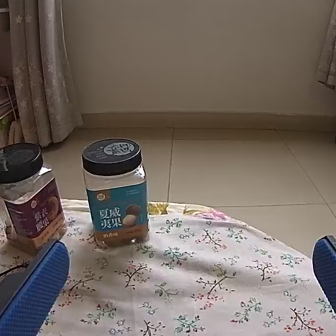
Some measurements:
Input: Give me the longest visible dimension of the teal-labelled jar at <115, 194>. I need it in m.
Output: It measures roughly 0.174 m.
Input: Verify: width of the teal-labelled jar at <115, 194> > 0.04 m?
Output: Yep
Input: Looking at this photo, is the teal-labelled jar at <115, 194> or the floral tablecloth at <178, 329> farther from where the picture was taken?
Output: It would be the teal-labelled jar.
